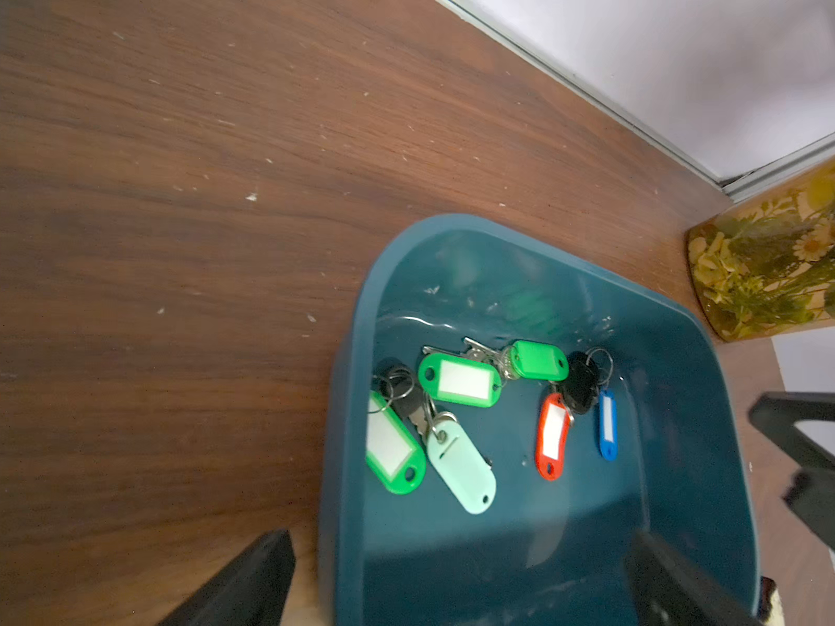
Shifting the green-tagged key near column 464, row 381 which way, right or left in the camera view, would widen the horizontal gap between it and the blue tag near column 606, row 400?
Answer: Left.
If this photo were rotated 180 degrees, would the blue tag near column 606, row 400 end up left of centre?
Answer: Yes.
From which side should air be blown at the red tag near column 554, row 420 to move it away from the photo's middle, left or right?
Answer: Left.
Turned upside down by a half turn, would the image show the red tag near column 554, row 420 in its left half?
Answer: Yes.
